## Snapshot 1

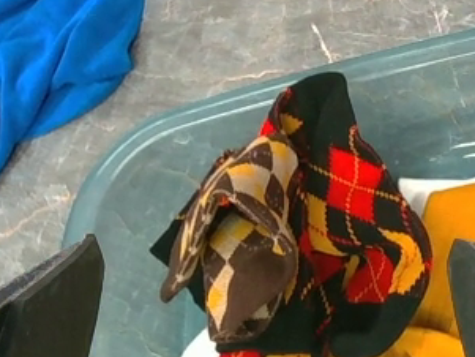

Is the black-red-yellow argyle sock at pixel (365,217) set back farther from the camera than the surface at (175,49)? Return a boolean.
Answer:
false
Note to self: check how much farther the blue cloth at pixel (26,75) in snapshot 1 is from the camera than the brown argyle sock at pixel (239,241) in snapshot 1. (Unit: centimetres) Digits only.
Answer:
22.1
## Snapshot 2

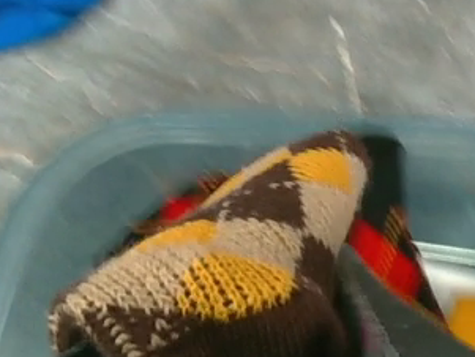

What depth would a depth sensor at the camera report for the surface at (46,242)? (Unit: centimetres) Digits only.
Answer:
31.0
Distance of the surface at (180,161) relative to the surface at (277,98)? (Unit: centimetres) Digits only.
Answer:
9.5
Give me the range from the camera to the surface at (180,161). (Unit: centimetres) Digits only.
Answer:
32.3
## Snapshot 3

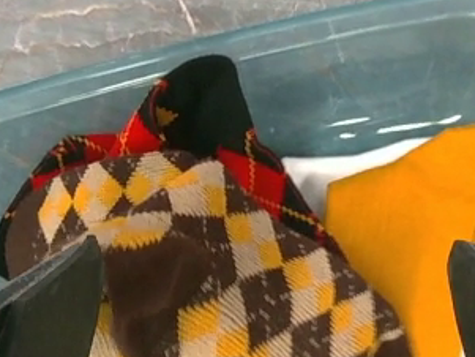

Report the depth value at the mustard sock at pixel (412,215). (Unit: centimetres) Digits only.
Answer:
29.9
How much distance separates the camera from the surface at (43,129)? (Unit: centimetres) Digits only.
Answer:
31.1
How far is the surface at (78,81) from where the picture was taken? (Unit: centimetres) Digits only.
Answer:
29.1
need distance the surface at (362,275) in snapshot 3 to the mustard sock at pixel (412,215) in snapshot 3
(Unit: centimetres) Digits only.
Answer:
4.0
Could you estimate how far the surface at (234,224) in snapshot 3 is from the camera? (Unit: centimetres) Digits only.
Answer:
25.2
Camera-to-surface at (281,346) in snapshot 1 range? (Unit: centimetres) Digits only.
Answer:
32.9
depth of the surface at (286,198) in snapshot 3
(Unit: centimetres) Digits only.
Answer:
27.3
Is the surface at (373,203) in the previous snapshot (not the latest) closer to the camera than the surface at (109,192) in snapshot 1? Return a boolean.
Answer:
true
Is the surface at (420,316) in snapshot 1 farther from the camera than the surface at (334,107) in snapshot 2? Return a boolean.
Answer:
false
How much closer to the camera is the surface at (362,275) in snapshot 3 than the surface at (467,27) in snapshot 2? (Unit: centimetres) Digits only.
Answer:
9.1
